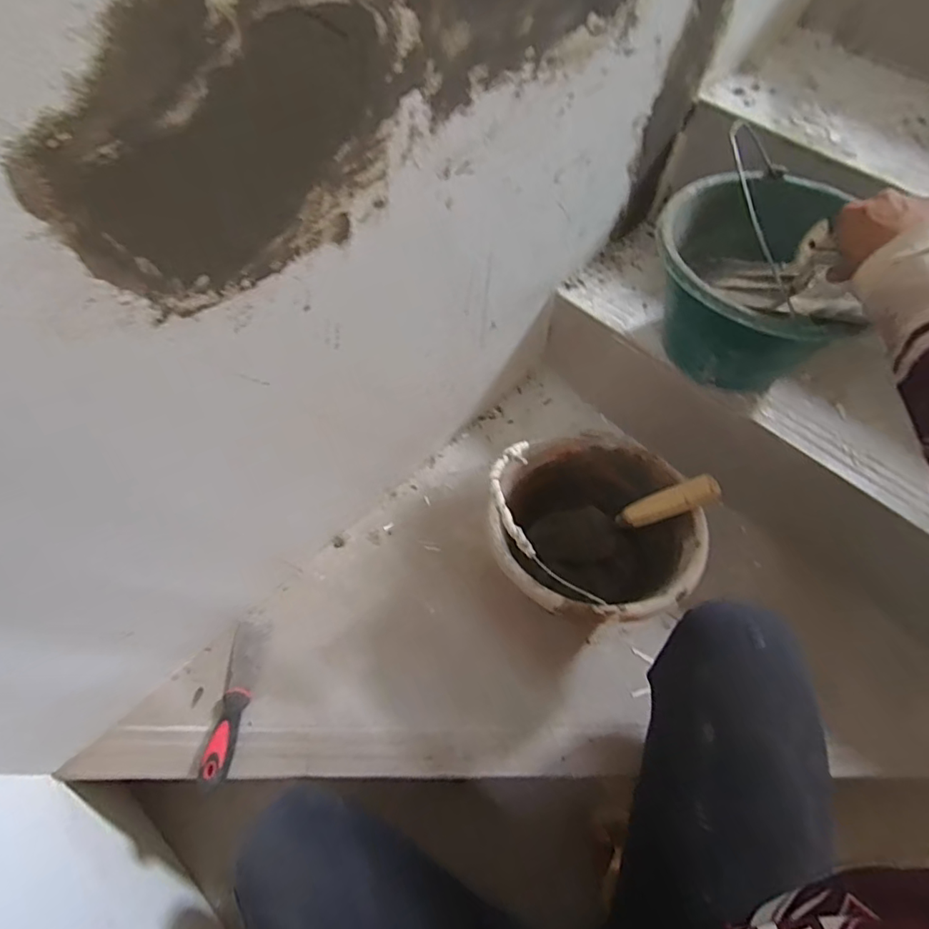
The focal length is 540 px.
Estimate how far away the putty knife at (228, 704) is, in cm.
69.3
